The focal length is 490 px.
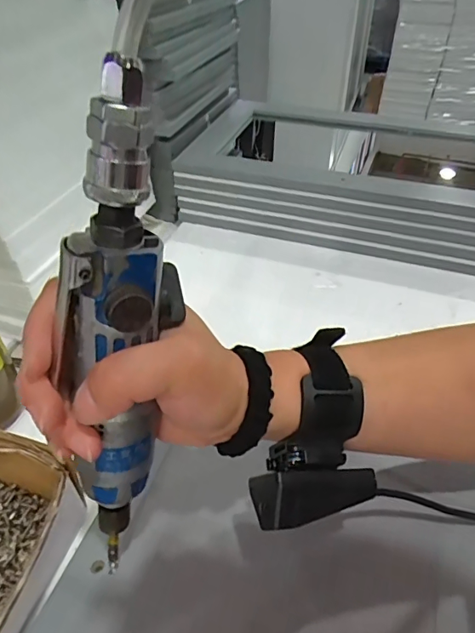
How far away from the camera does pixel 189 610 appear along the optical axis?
29.9 centimetres

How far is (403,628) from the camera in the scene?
0.287m

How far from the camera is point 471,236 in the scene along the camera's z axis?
559 mm

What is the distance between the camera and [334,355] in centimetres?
27.5

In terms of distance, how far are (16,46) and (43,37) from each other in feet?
0.091

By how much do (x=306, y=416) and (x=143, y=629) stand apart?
167 millimetres

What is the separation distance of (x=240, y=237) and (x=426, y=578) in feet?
1.522

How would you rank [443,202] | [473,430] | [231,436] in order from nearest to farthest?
[231,436]
[473,430]
[443,202]

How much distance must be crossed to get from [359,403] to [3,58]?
419mm

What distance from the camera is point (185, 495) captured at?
35.1 cm

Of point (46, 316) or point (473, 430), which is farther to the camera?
point (473, 430)

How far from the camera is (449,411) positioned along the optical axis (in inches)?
10.99

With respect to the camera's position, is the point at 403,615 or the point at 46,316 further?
the point at 403,615

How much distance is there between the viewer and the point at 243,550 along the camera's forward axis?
32.5 cm

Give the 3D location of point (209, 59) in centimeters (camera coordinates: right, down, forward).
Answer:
(-4.2, -38.9, 73.3)

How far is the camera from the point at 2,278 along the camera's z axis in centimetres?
46.9

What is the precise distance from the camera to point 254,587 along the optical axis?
30.6 centimetres

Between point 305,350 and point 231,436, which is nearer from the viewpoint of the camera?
point 231,436

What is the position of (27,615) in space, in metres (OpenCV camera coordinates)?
(-0.129, 0.184, 0.299)

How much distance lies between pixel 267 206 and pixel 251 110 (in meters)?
0.294

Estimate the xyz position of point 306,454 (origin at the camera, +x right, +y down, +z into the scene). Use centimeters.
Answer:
(3.9, 7.7, 27.0)

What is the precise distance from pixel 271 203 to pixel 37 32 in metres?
0.310

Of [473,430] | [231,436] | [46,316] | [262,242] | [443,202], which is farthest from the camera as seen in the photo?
[262,242]
